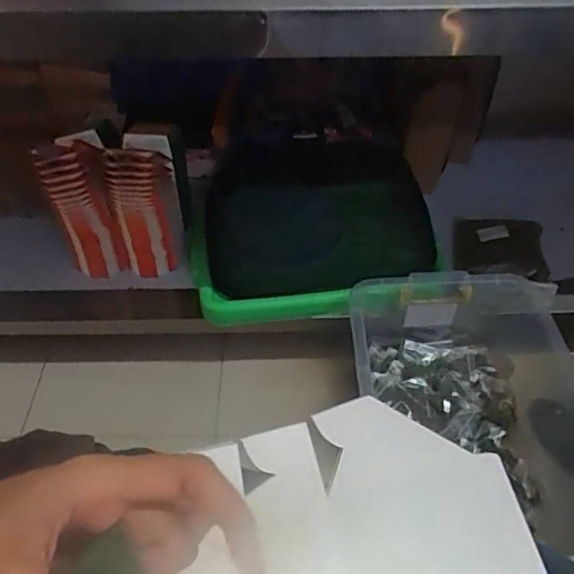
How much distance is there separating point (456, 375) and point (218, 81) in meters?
0.820

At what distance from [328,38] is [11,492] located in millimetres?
563

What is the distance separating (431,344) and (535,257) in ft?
0.910

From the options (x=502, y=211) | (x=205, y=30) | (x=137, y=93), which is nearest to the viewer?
(x=205, y=30)

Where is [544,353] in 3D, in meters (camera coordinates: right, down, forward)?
(0.521, 0.135, 1.098)

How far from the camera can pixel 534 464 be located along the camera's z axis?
1.026m

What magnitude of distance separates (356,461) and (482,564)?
0.331ft

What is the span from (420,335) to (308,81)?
62.0 centimetres

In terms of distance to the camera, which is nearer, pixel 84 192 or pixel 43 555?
pixel 43 555

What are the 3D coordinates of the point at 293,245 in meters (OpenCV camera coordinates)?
(0.015, -0.091, 1.192)

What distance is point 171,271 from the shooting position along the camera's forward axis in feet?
3.747

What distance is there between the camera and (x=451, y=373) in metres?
1.066

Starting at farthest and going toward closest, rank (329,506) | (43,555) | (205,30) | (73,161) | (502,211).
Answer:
(502,211) → (73,161) → (205,30) → (329,506) → (43,555)

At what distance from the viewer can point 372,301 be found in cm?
105.4

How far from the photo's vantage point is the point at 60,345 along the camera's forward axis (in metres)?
1.106

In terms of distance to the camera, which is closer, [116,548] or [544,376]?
[116,548]

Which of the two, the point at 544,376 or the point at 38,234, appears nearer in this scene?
the point at 544,376

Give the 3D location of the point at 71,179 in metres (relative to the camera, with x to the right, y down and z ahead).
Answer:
(-0.408, -0.202, 1.024)

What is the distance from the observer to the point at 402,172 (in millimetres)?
1153

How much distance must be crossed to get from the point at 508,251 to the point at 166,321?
725 mm

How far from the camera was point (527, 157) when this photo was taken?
1.333 m

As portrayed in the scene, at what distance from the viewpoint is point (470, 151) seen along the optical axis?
1.301m

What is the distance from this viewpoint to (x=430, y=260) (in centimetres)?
108.6
